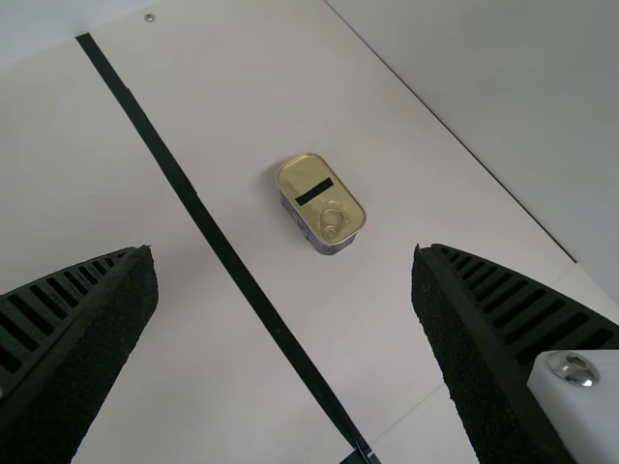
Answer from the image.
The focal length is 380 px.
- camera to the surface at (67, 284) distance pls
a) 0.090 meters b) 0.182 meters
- a)
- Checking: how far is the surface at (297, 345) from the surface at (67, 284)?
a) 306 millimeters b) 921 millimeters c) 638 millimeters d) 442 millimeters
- a)
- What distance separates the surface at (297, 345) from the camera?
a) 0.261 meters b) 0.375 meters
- b)
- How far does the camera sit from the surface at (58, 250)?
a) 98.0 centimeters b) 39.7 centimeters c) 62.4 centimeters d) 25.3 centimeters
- b)
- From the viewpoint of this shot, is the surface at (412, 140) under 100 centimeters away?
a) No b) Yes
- b)
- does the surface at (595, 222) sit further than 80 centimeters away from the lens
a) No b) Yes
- a)
